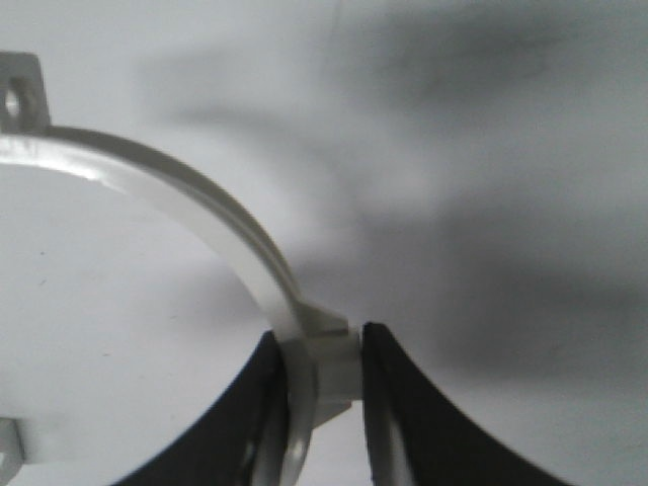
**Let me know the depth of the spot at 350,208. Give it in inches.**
6.6 inches

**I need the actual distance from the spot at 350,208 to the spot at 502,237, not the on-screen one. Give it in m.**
0.051 metres

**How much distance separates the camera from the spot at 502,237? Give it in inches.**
6.5 inches

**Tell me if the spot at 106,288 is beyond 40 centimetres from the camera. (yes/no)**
no

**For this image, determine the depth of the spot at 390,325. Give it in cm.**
17.6 centimetres

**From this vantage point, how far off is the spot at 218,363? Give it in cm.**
18.6 centimetres

